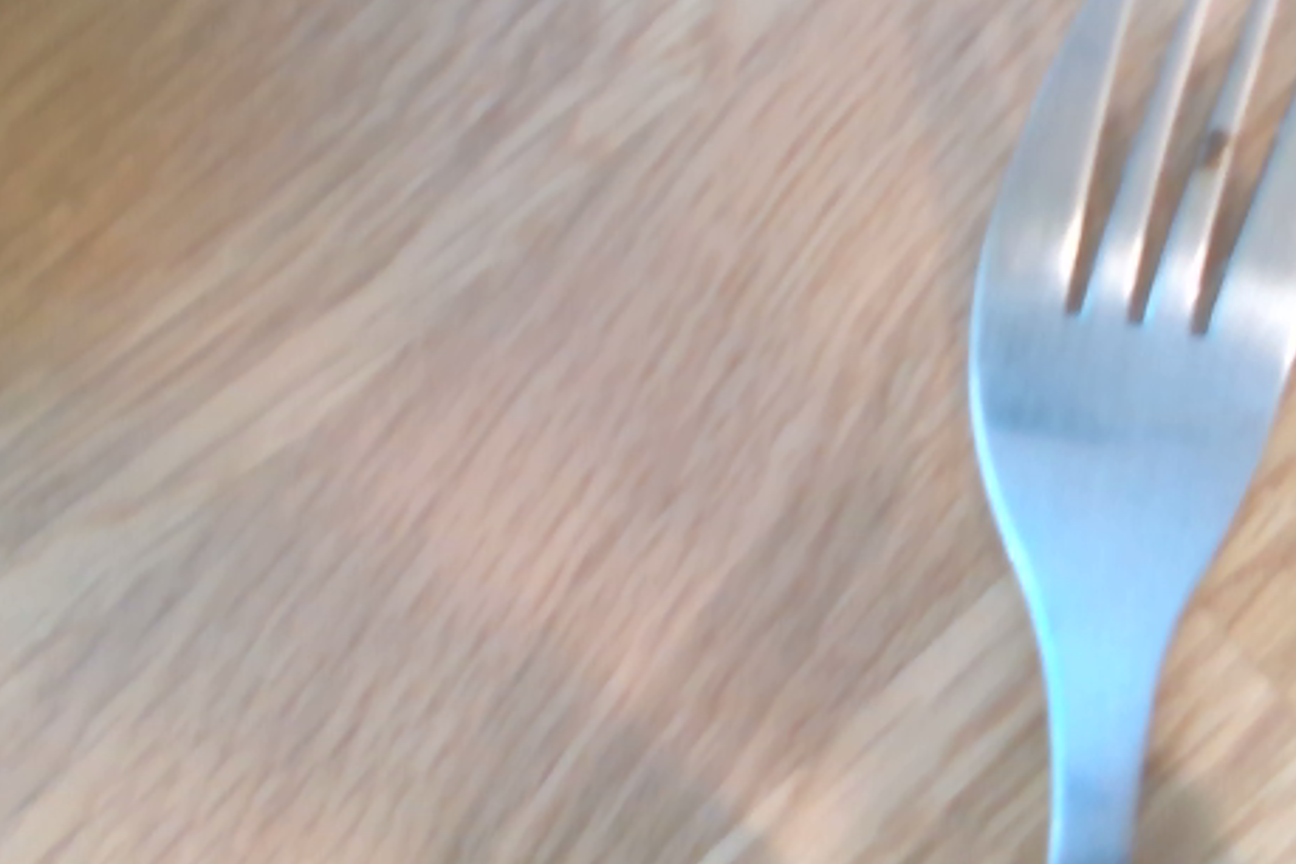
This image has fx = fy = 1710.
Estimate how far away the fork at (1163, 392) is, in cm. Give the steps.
Real span ≈ 2.7 cm
Edge pixels: (972, 340), (1269, 421)
Apparent span = √((1269 − 972)² + (421 − 340)²) = 308 px
Depth = focal length × real span / apparent span = 1710 × 2.7 / 308 = 15.0 cm
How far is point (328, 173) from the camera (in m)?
0.146
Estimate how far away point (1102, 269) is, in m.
0.149
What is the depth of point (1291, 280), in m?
0.150
